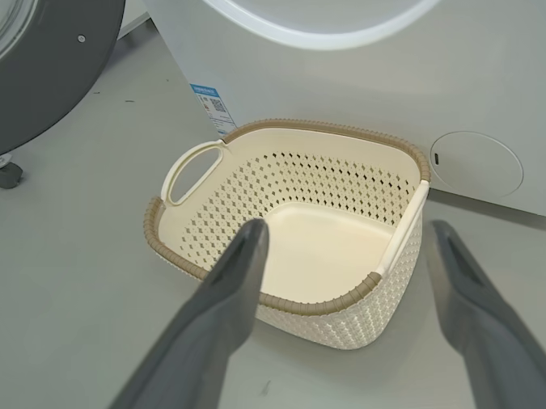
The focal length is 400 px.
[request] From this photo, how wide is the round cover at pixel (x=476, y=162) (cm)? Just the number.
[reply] 10.0
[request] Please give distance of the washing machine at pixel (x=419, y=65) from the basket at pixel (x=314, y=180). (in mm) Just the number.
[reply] 212
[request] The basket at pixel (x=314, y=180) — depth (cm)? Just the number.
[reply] 53.2
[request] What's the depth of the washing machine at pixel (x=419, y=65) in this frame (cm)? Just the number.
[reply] 38.0
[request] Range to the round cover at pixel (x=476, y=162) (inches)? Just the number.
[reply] 17.1
